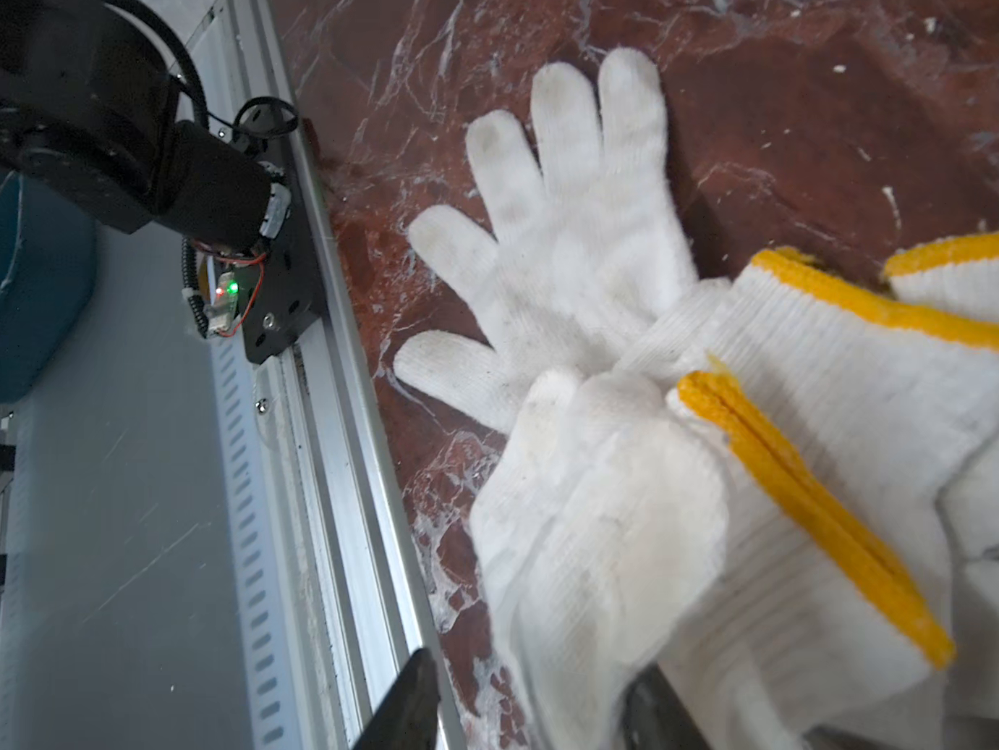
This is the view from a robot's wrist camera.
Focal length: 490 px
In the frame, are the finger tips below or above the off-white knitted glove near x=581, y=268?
Below.
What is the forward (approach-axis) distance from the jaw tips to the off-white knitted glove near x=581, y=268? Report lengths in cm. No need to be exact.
13 cm.
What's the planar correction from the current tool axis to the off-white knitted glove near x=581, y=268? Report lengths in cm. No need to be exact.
Right by 2 cm, up by 4 cm.
